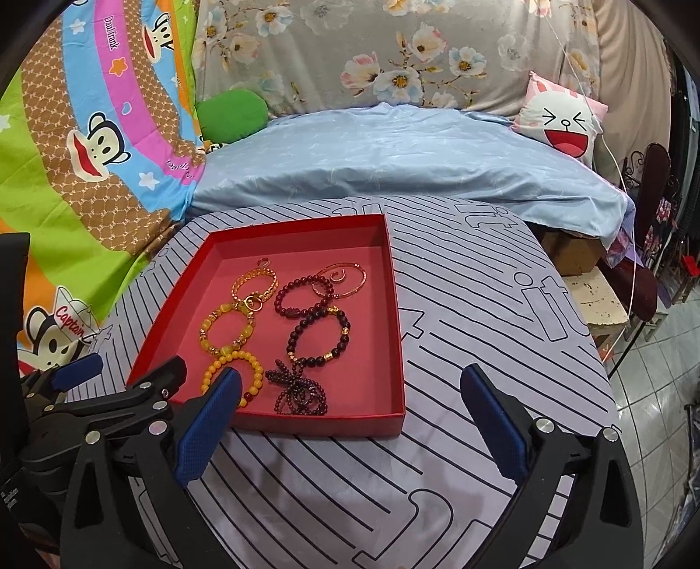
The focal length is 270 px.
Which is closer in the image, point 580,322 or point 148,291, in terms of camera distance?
point 580,322

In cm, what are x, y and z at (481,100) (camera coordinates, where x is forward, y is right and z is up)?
(89.9, 59.8, 89.0)

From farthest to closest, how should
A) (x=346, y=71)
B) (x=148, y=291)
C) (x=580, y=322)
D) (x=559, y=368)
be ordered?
(x=346, y=71), (x=148, y=291), (x=580, y=322), (x=559, y=368)

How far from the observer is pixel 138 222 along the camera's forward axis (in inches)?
17.78

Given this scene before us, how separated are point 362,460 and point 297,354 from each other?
0.373 ft

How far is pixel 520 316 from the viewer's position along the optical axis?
0.245 m

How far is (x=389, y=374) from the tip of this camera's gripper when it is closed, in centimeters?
10.2

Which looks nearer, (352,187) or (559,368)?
(559,368)

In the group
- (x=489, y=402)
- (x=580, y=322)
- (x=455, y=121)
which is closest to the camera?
(x=489, y=402)

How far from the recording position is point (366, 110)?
3.161 ft

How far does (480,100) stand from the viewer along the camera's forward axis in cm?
90.3

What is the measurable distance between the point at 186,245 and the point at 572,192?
32.84 inches

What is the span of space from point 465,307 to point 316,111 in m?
1.217

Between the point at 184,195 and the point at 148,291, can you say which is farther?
the point at 184,195

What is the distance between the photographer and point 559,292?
0.260 meters

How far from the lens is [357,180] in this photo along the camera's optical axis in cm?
51.1

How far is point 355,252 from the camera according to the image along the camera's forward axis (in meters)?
0.345

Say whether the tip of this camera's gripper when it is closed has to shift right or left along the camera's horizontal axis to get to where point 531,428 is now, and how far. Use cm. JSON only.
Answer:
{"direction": "right", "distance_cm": 5.3}

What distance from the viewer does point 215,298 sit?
0.312 meters

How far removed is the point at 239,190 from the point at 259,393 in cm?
47.9

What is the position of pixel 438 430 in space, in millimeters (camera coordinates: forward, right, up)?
(182, 67, -104)

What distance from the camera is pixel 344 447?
0.183 meters

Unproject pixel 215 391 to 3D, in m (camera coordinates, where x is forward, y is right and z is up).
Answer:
(0.086, -0.050, -0.036)

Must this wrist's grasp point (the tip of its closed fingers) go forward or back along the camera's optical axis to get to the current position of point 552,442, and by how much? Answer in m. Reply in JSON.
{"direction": "back", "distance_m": 0.078}

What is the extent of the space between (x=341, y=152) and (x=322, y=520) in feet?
2.168

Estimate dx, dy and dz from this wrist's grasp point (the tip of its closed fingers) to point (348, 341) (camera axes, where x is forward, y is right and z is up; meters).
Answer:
(0.121, -0.003, -0.007)

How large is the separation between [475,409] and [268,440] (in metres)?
0.169
